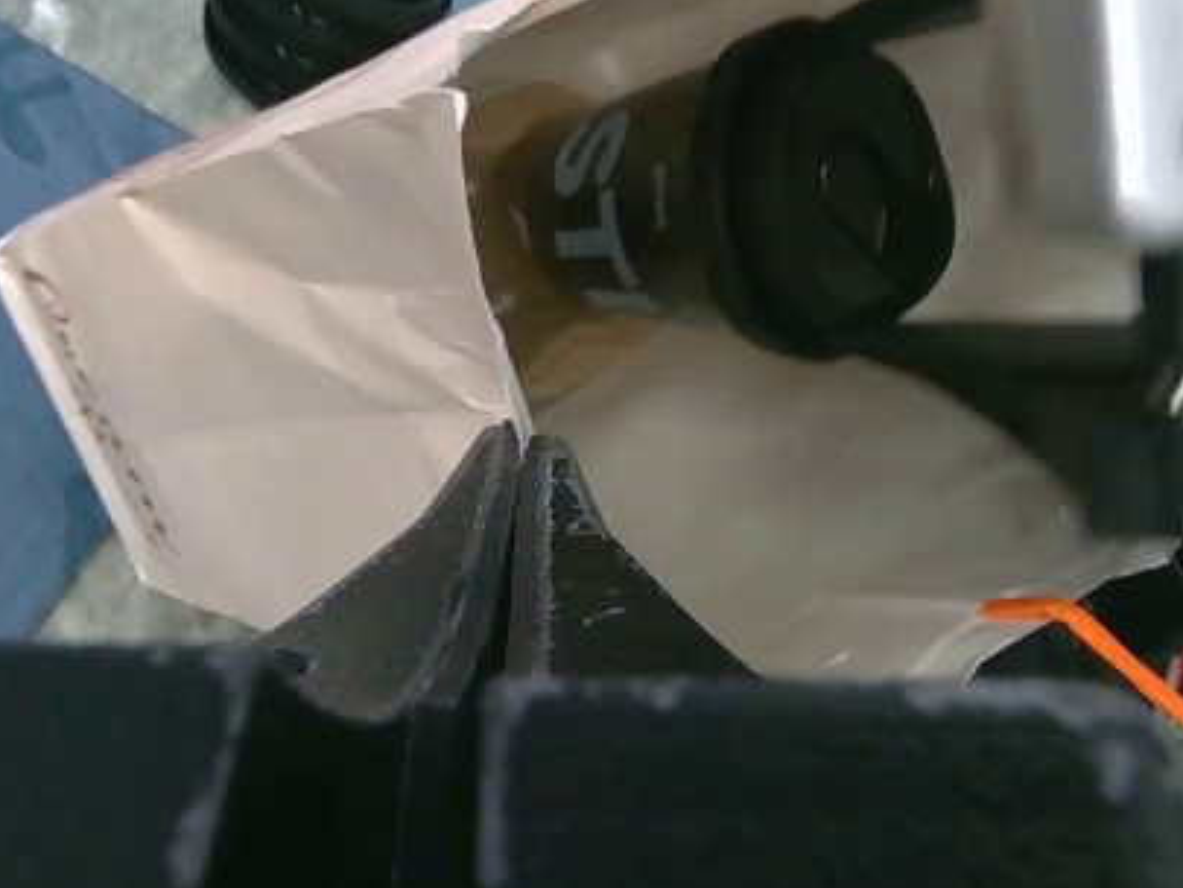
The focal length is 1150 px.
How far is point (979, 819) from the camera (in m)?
0.03
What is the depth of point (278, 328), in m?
0.19
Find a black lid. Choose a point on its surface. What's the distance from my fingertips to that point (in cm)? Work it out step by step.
Where the fingertips would meet: at (529, 462), depth ≈ 14.9 cm
Black lid: at (828, 203), depth ≈ 28.1 cm
Forward = object depth - fingertip depth = 28.1 - 14.9 = 13.2 cm
Right of the fingertips ≈ 6.8 cm
Down from the fingertips ≈ -4.8 cm
Straight-line distance = sqrt(forward^2 + right^2 + down^2) = sqrt(13.2^2 + 6.8^2 + (-4.8)^2) = 15.6 cm
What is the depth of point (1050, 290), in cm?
28.0
